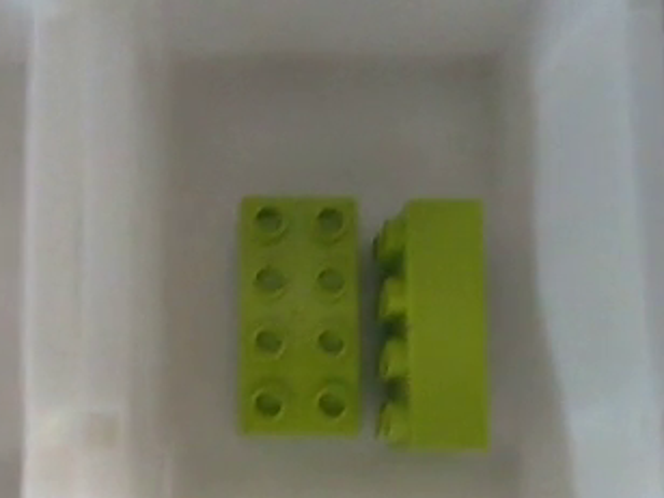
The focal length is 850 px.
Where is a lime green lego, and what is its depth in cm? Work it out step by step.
Position in the image: (296, 242)
Edge pixels: (299, 199), (299, 434)
Span in the image = 434 - 199 = 235 px
Real span ≈ 6.2 cm
Distance from the camera = focal length · real span / span in the image = 850 · 6.2 / 235 = 22.4 cm
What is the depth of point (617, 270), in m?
0.174
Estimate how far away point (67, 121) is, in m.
0.172
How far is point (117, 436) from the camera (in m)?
0.164
